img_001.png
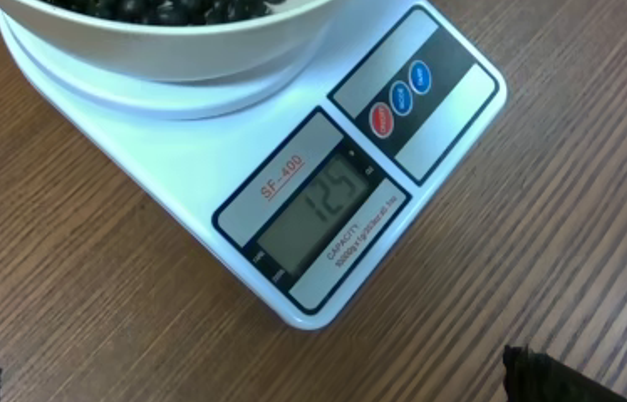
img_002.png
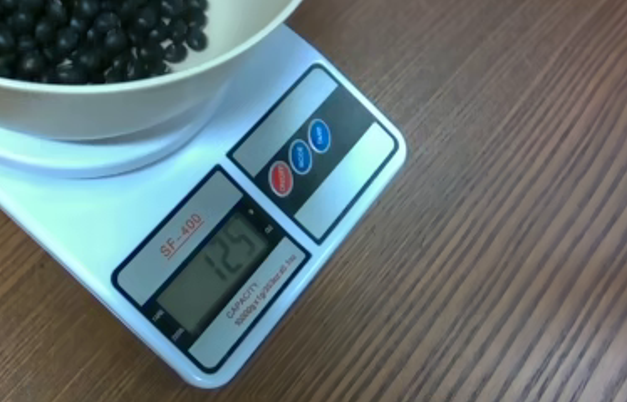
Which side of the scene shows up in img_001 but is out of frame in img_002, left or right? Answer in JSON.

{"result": "left"}

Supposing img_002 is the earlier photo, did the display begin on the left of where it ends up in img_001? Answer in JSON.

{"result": "yes"}

